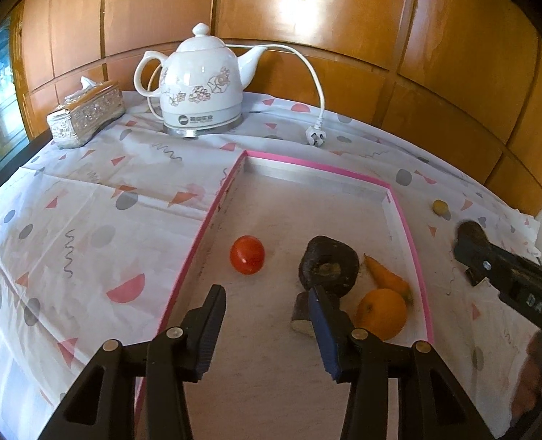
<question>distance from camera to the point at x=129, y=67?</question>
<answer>The point at x=129, y=67 has a depth from the camera of 410 millimeters.</answer>
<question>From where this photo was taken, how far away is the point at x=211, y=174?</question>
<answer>The camera is separated from the point at x=211, y=174 by 259 millimeters.</answer>
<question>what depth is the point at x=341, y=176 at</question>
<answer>From the viewpoint of this photo, the point at x=341, y=176 is 252 millimeters away.</answer>
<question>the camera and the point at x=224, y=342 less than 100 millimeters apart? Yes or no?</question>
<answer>No.</answer>
